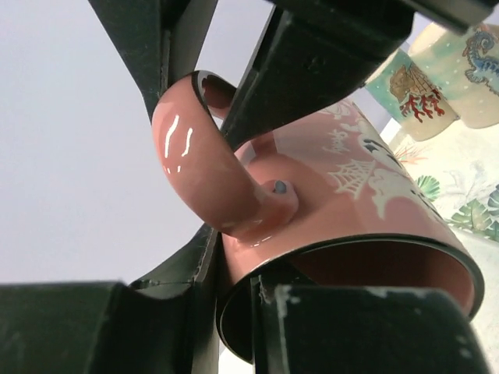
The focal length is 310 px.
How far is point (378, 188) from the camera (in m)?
0.088
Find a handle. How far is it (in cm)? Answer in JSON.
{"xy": [203, 171], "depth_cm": 7.1}
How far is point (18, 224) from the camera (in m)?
0.537
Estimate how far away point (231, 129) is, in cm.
9.6
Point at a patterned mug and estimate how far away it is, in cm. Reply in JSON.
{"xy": [461, 64], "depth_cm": 36.4}
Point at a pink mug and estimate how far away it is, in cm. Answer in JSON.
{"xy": [314, 195], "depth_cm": 8.6}
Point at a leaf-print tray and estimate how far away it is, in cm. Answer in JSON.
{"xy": [453, 165], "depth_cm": 41.3}
